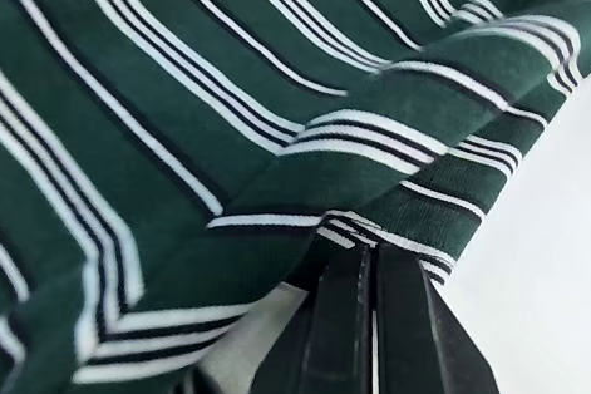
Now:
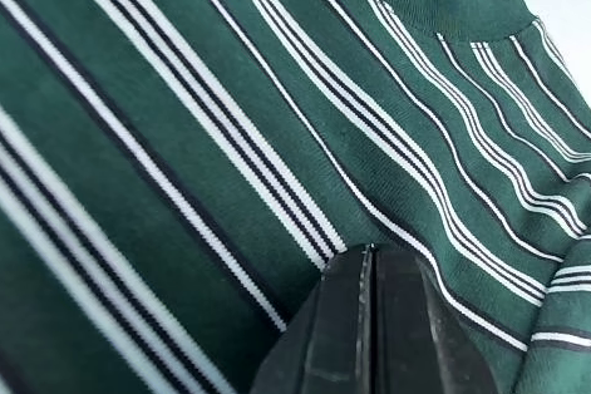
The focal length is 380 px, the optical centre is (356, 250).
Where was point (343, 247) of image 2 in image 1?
moved
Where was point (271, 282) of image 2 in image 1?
moved
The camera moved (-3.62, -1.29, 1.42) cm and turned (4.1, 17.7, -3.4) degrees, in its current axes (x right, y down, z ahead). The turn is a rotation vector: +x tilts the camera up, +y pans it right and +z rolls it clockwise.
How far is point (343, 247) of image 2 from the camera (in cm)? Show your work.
Match in image 1: it moved, so can't triangulate
Estimated depth ≈ 9.6 cm
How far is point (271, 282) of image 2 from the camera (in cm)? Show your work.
Match in image 1: it moved, so can't triangulate
Estimated depth ≈ 8.5 cm
